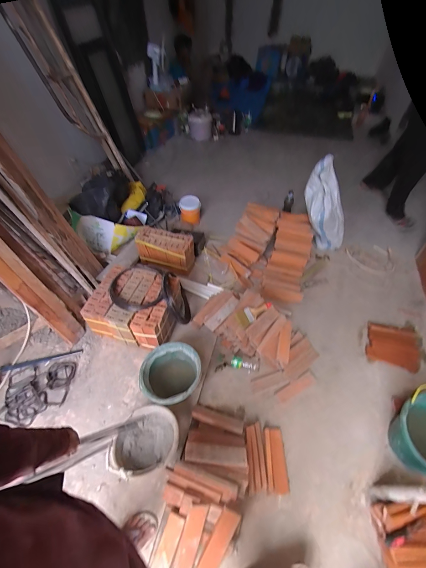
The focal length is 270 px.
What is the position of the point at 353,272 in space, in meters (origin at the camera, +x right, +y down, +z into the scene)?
(0.980, -0.081, 1.859)

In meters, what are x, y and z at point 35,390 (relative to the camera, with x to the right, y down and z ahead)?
(-0.821, 0.493, 1.236)

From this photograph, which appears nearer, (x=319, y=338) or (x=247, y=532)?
(x=247, y=532)

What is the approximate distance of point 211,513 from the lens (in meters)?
0.927

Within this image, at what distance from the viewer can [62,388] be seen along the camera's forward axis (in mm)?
1260

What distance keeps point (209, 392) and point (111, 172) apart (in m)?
1.459

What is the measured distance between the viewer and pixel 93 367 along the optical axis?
4.368 feet

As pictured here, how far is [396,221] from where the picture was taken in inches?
79.39

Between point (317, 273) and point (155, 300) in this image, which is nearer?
point (155, 300)

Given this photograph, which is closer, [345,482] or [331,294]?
[345,482]

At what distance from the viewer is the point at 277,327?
4.335 feet

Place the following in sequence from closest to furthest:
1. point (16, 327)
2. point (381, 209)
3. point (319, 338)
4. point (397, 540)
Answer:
point (397, 540) < point (16, 327) < point (319, 338) < point (381, 209)

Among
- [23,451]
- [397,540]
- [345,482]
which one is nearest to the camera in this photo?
[23,451]

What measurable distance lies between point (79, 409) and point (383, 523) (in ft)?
4.097

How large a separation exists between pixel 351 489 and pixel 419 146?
2144mm

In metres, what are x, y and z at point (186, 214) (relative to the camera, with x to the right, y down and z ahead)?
(-0.200, -0.521, 2.000)

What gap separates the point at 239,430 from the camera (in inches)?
45.43

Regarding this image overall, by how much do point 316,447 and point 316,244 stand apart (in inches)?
49.61

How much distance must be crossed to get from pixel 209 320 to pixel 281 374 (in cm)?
45.2

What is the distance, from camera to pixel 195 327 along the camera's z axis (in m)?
1.448

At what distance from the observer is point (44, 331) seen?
1401 mm

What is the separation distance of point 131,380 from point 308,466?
2.821 ft

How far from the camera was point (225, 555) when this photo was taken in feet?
3.025
